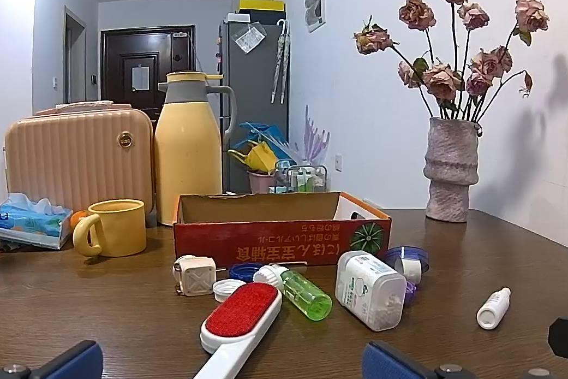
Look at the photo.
In a 1x2 grid whose cells are indexed by increasing x, which cell contains the yellow mug, column 1 or column 0?
(a) column 0
(b) column 1
(a)
To stretch a string straight from the camera to one object, which needs the shorter string, the small white dropper bottle located at (x=493, y=308) or the yellow mug?
(a) the yellow mug
(b) the small white dropper bottle
(b)
When handing tools across in bottom-to-top image order, which of the yellow mug or the small white dropper bottle located at (x=493, y=308) passes over first?
(a) the yellow mug
(b) the small white dropper bottle
(b)
If you walked around to the far side and faced the camera, would the green bottle located at (x=304, y=295) be on your right or left relative to the yellow mug?
(a) right
(b) left
(b)
Suppose a toss meant for the beige cube located at (x=196, y=277) hit the green bottle located at (x=304, y=295) instead. Did it go wide to the left or right of the target, as seen by the camera?
(a) left
(b) right
(b)
If an editor dragged the two together until they overlapped, respecting occlusion by depth, which of the yellow mug or the small white dropper bottle located at (x=493, y=308) would get covered?
(a) the yellow mug
(b) the small white dropper bottle
(a)
